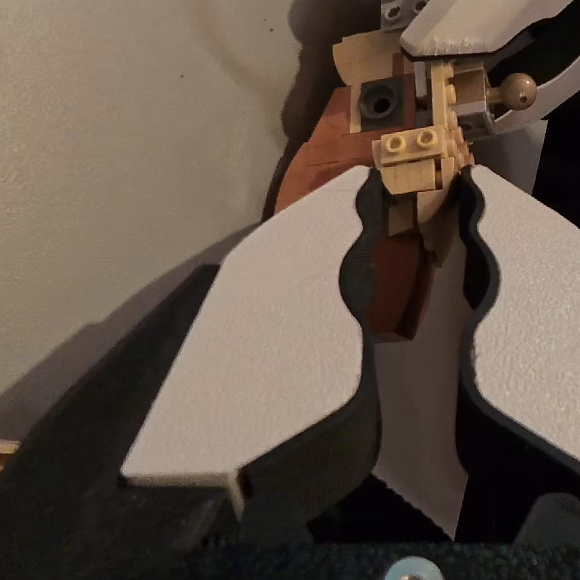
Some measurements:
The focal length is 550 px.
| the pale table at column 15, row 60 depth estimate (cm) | 12.3 |
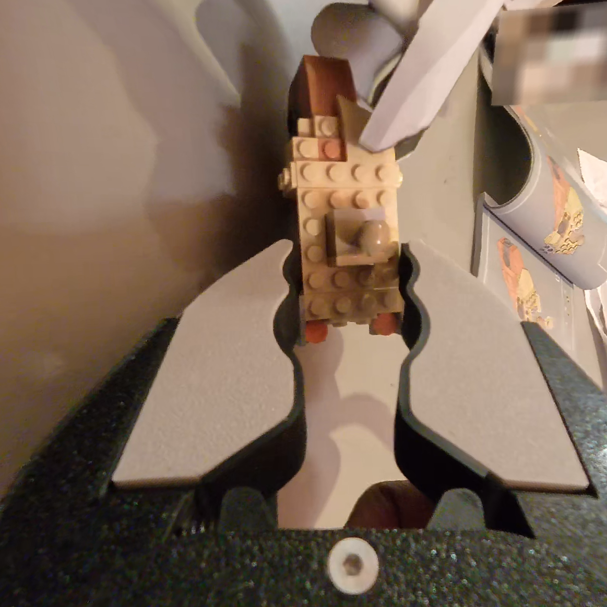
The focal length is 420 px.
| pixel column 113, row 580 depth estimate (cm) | 5.3 |
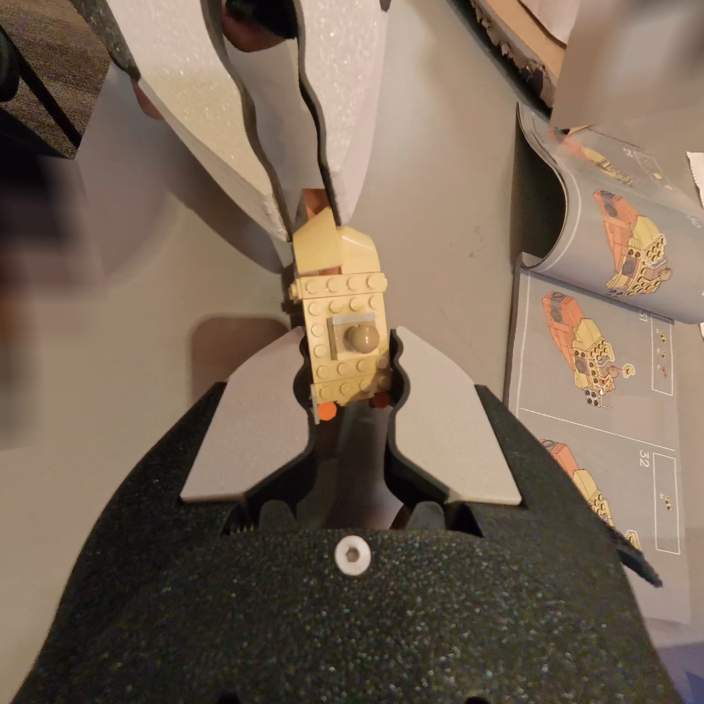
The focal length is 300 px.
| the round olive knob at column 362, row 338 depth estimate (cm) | 9.5 |
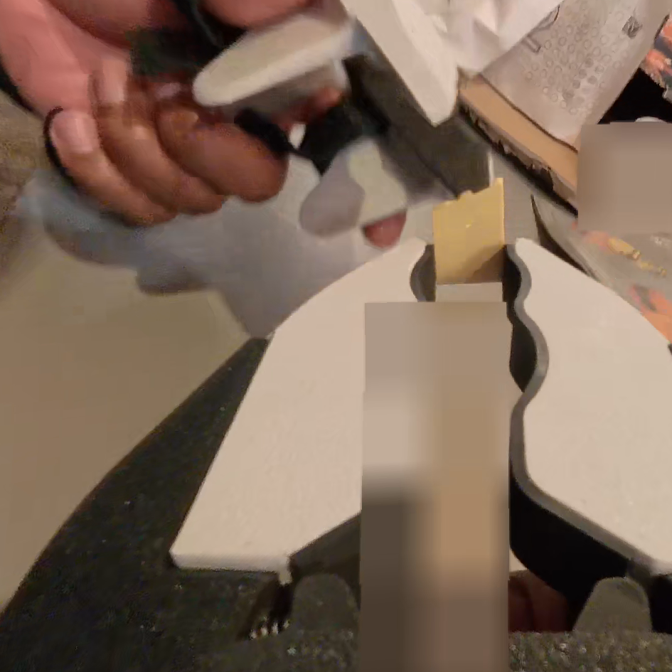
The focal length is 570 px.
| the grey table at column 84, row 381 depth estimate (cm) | 22.8 |
